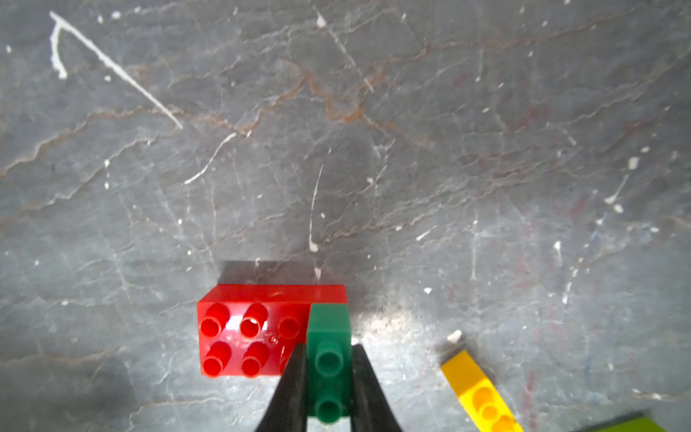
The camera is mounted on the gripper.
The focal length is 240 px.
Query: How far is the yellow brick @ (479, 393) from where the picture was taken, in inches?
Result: roughly 4.2 in
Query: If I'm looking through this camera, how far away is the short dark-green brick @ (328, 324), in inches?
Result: roughly 3.3 in
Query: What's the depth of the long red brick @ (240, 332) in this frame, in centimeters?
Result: roughly 10.0 cm
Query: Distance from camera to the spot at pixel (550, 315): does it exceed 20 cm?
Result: no
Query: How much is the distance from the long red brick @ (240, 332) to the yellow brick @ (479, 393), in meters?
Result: roughly 0.107 m
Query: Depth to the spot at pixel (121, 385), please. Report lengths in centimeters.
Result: roughly 12.7 cm
